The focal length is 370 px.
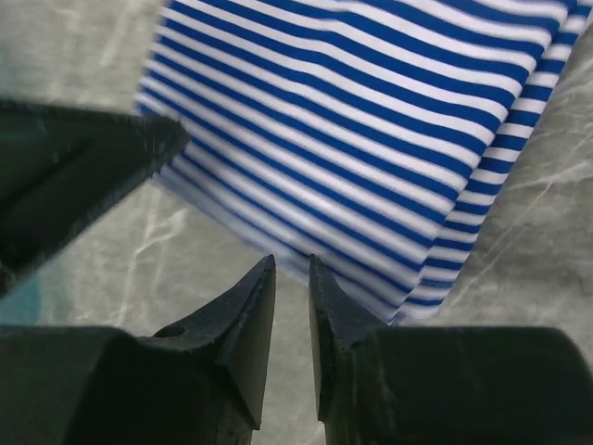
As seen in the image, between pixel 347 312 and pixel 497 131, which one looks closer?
pixel 347 312

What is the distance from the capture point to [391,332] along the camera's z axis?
3.5 centimetres

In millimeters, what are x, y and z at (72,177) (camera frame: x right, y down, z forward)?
(-81, -15, 126)

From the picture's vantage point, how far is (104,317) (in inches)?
14.19

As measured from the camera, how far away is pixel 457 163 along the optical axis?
14.3 centimetres

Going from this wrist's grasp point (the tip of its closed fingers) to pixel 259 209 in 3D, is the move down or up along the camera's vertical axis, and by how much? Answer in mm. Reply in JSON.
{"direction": "up", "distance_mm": 24}

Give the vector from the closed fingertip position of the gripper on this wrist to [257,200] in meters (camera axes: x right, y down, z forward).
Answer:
(-0.018, -0.028, 0.030)

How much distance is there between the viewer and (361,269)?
0.532ft

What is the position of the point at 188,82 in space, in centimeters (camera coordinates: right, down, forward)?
(-6.1, -7.3, 19.1)

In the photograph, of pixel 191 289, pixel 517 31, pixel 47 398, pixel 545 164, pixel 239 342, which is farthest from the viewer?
pixel 191 289

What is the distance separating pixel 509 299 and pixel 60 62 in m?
0.37

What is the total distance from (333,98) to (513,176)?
0.09 m

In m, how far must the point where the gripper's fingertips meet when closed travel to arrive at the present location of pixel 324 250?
0.02

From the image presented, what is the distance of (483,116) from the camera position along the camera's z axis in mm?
140

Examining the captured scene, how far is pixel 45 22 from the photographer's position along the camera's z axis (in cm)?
29.5

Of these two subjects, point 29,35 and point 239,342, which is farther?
point 29,35

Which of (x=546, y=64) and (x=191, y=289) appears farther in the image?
(x=191, y=289)

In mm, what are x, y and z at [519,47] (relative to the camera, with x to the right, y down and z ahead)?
(81, -65, 135)

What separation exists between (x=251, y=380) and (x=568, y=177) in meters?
0.15

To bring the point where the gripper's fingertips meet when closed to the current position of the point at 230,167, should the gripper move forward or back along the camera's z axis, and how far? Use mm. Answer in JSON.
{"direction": "forward", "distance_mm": 35}

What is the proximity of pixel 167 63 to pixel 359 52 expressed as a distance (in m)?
0.11

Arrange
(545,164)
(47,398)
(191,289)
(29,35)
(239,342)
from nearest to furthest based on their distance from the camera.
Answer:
(47,398) < (239,342) < (545,164) < (191,289) < (29,35)

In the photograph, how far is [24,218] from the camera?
11.9cm

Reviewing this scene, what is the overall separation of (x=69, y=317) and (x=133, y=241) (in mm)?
169

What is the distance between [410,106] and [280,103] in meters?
0.06

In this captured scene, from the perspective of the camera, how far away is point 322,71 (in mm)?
163

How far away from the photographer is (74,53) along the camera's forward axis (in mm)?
288
